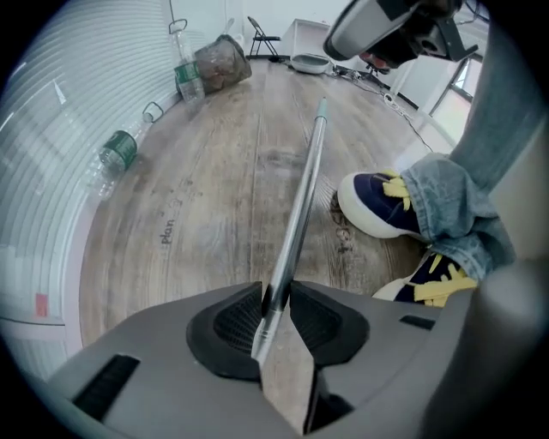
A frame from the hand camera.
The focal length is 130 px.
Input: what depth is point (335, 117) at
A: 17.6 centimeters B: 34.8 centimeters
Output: B
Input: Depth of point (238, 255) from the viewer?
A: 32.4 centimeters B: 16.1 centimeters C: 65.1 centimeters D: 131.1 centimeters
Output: B
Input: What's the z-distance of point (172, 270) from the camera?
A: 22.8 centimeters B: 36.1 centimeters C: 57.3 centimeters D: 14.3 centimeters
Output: D
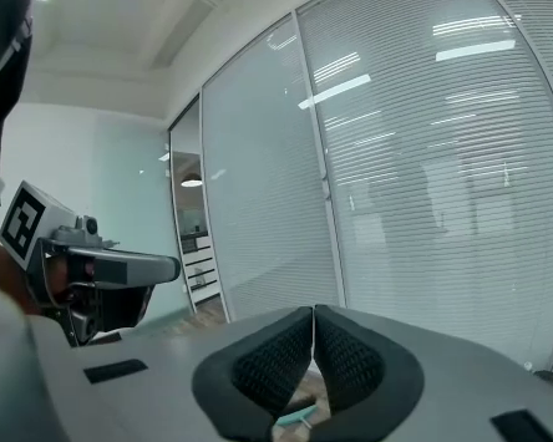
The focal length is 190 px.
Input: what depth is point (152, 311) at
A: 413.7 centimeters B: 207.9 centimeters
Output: B
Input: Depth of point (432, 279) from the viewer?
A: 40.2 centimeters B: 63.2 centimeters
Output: B
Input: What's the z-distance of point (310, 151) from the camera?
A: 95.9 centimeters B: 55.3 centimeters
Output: A
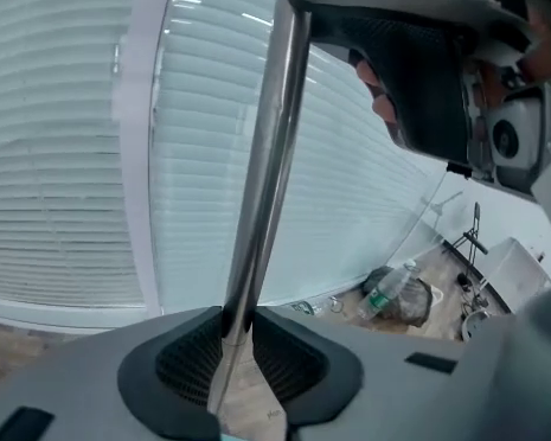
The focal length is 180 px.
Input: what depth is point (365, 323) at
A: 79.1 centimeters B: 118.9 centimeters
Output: A
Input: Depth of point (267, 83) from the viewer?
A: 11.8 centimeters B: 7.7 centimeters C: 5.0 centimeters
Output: B
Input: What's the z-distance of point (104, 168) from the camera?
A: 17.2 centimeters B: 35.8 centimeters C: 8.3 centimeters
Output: A
